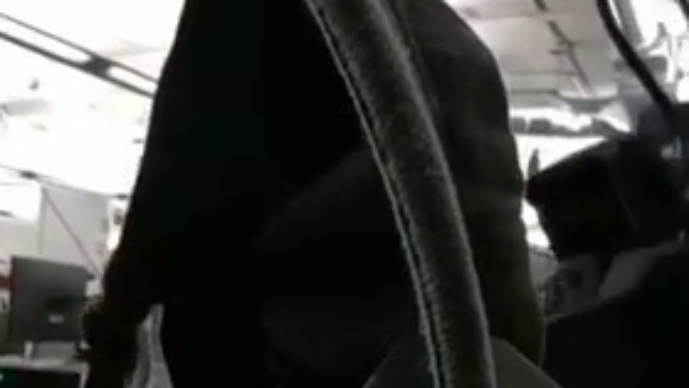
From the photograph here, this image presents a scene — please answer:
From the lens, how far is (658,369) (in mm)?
265

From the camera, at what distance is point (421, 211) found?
0.075 metres

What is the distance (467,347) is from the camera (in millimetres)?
76

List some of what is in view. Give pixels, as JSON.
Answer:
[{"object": "crown", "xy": [307, 221]}]

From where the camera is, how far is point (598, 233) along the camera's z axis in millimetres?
338

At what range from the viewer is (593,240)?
340 mm

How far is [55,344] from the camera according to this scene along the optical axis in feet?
13.161

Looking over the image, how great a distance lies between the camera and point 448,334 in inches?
3.00

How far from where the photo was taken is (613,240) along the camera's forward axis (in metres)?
0.334
